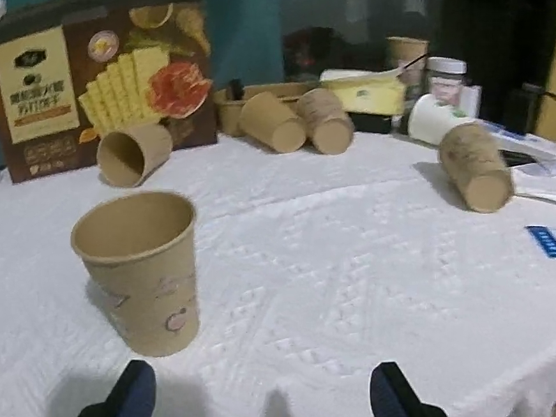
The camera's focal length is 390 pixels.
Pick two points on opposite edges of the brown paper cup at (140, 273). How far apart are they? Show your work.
Real size ≈ 6.0 cm
Endpoints: (89, 275), (196, 272)
Size in the image = √((196 − 89)² + (275 − 272)²) = 107 px
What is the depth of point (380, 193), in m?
0.403
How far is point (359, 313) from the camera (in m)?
0.263
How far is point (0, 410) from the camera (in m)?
0.199
